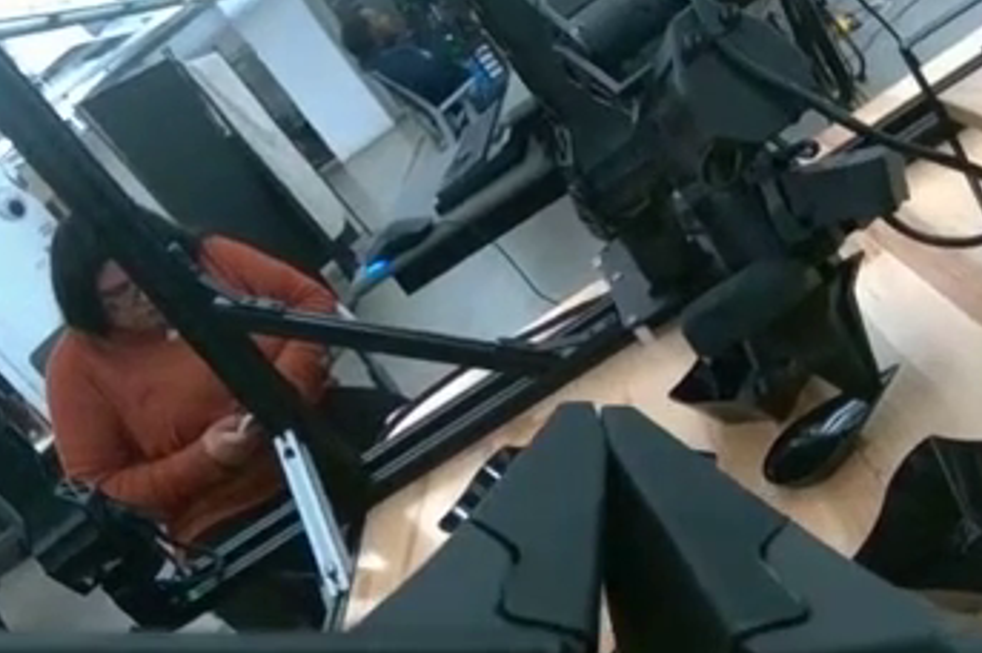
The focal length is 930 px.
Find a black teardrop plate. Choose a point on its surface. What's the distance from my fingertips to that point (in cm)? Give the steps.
Where the fingertips would meet: at (599, 443), depth: about 10.9 cm
Black teardrop plate: at (817, 439), depth: about 53.1 cm
Forward = object depth - fingertip depth = 53.1 - 10.9 = 42.2 cm
Right of the fingertips: about 16.5 cm
Down from the fingertips: about 7.0 cm
Distance = sqrt(forward^2 + right^2 + down^2) = sqrt(42.2^2 + 16.5^2 + 7.0^2) = 45.8 cm
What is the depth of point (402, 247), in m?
1.452
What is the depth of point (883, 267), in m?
0.664
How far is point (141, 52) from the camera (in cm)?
456.9
